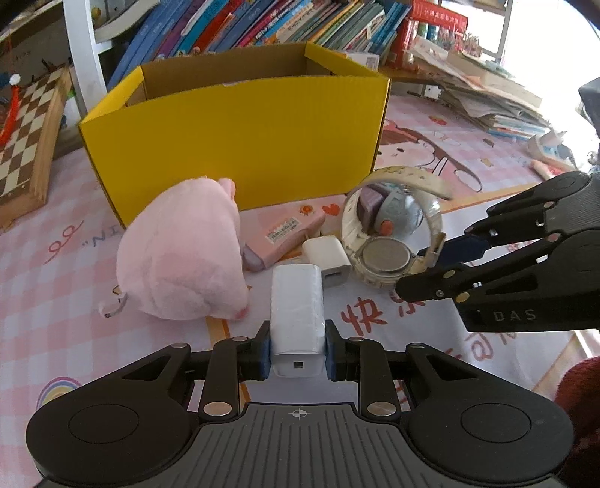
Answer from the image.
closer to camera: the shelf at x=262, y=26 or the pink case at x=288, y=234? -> That's the pink case.
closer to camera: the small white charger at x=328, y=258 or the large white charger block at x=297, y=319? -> That's the large white charger block.
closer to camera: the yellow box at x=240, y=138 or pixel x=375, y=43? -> That's the yellow box at x=240, y=138.
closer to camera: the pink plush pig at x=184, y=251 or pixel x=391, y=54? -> That's the pink plush pig at x=184, y=251.
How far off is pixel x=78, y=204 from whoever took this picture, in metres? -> It's about 0.257 m away.
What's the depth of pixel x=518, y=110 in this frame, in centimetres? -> That's 37.9 cm.
